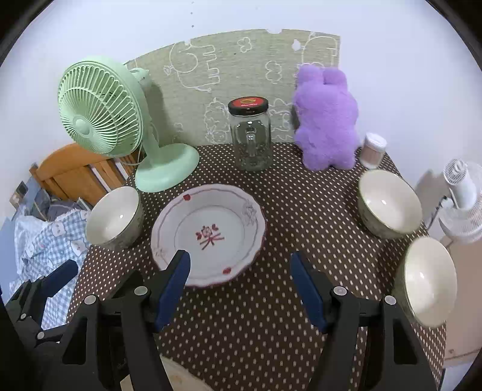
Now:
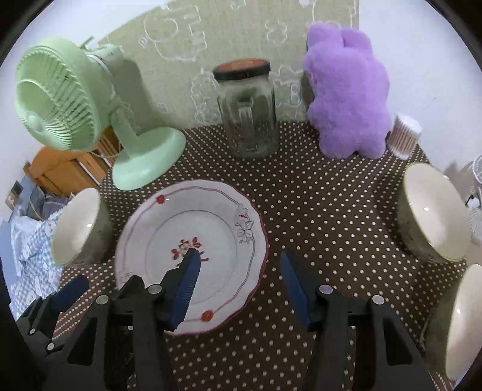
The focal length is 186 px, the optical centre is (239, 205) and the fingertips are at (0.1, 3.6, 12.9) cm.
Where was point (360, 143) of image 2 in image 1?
[333, 159]
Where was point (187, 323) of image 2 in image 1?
[213, 276]
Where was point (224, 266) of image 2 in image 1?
[236, 242]
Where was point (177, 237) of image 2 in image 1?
[200, 224]
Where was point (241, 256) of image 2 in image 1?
[248, 234]
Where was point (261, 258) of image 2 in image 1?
[262, 235]
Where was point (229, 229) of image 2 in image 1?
[238, 217]
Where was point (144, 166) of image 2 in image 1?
[165, 174]
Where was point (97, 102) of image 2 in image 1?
[142, 114]
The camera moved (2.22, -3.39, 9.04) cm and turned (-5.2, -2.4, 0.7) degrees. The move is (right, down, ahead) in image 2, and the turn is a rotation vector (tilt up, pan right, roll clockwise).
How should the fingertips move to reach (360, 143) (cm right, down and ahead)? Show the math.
In image 1: (333, 159)
Lens distortion: too large to triangulate
Estimated depth ≈ 21.4 cm
Right of the camera ≈ 17.3 cm
Down from the camera ≈ -8.9 cm
From the fingertips = (right, down, depth) - fingertips = (17.3, -8.9, 21.4) - (0.1, 3.6, 12.9) = (17.2, -12.5, 8.5) cm
Would closing now pinch that exact spot? no
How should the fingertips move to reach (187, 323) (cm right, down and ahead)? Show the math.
In image 1: (213, 276)
Lens distortion: too large to triangulate
Estimated depth ≈ 13.4 cm
Right of the camera ≈ -4.5 cm
Down from the camera ≈ 10.2 cm
From the fingertips = (right, down, depth) - fingertips = (-4.5, 10.2, 13.4) - (0.1, 3.6, 12.9) = (-4.6, 6.6, 0.5) cm
Would closing now pinch that exact spot? no
